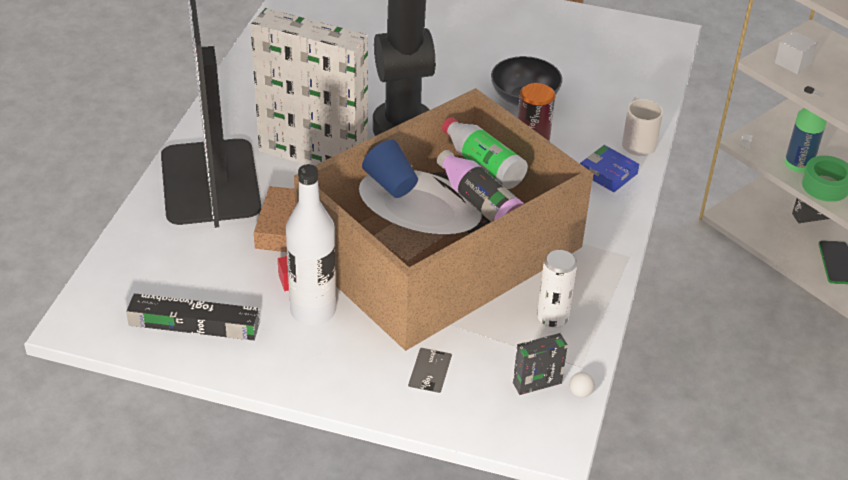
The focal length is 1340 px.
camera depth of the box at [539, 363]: 207 cm
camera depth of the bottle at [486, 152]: 227 cm
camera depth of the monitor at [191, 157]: 249 cm
